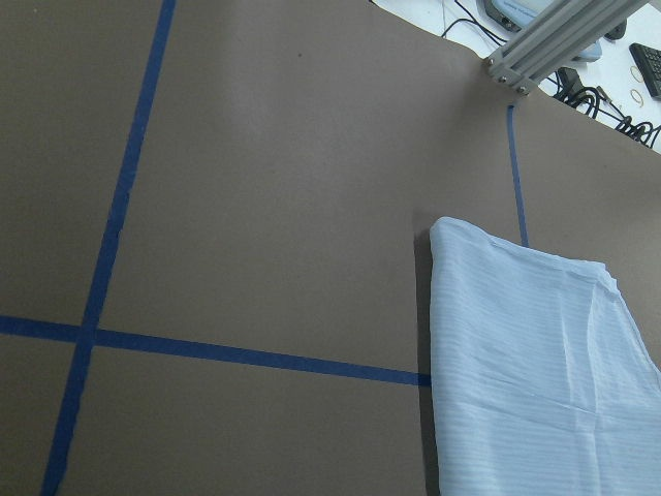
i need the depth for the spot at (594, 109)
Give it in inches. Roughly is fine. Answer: 32 in
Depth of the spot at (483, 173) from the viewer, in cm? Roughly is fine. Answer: 52 cm
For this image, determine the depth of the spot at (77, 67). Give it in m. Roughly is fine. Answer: 0.34 m
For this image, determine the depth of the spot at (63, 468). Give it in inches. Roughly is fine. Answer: 10 in
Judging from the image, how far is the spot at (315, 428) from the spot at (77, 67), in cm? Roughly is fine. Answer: 31 cm
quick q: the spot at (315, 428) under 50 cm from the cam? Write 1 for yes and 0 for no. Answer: 1
